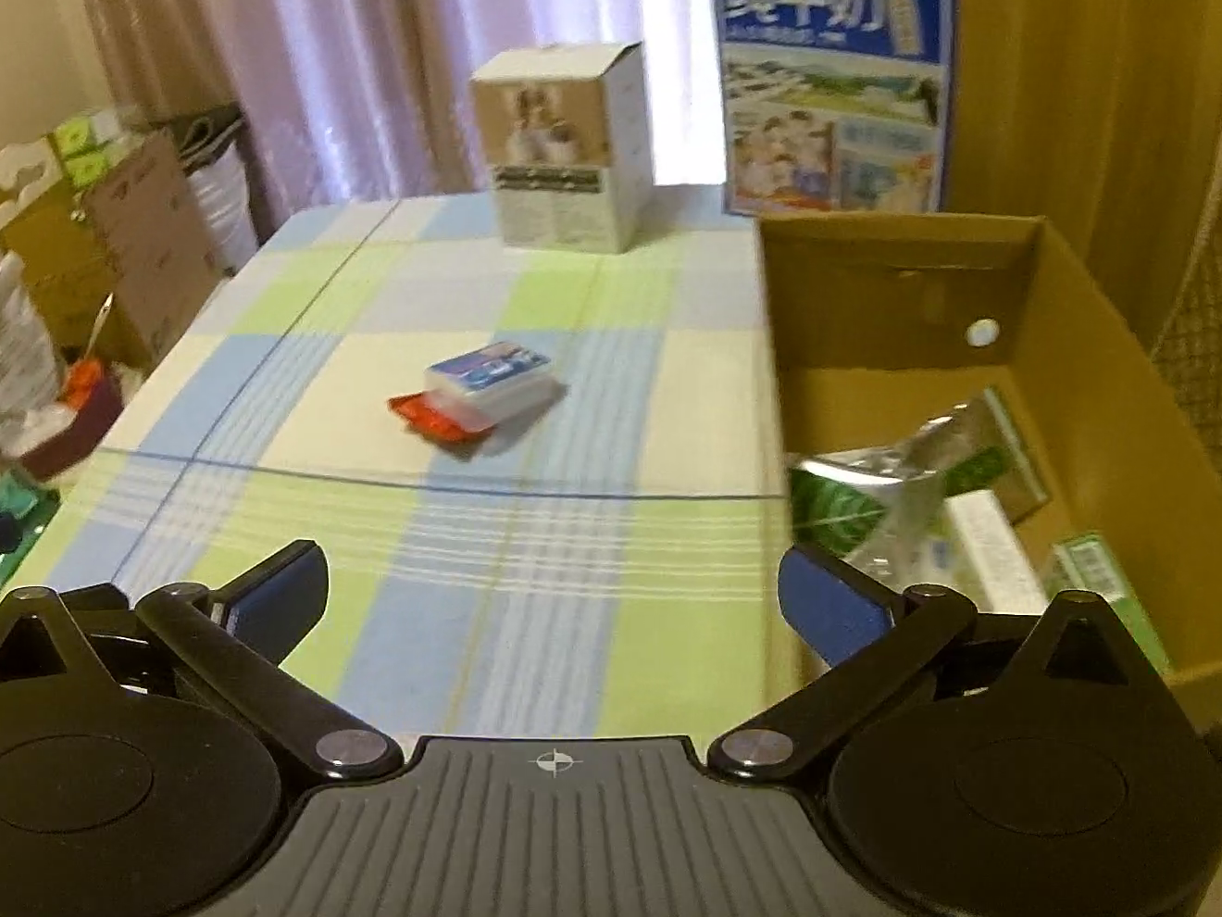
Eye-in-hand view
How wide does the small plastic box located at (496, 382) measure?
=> My estimate is 5.4 centimeters.
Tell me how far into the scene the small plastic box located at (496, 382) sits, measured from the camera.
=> The depth is 46.1 centimeters.
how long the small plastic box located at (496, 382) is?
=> 8.8 centimeters end to end.
